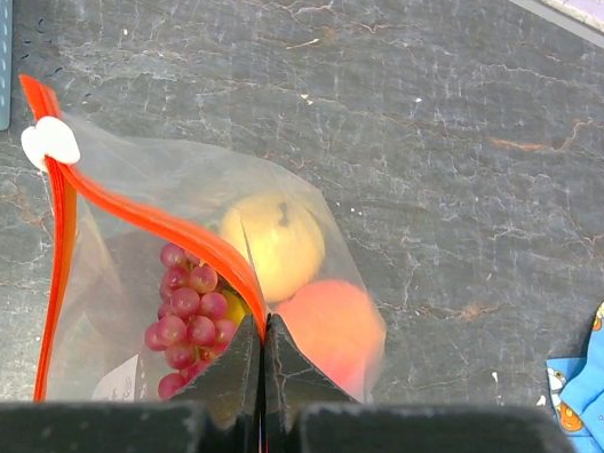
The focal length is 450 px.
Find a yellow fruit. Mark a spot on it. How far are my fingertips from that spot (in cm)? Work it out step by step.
Where the fingertips would meet: pixel (263, 319), depth ≈ 14.9 cm
Yellow fruit: pixel (285, 251), depth ≈ 36.0 cm
Forward = object depth - fingertip depth = 36.0 - 14.9 = 21.1 cm
Right of the fingertips ≈ 1.5 cm
Down from the fingertips ≈ -3.1 cm
Straight-line distance = sqrt(forward^2 + right^2 + down^2) = sqrt(21.1^2 + 1.5^2 + (-3.1)^2) = 21.4 cm
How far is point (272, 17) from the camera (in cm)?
40.6
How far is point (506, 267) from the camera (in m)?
0.398
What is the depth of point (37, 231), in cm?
33.2
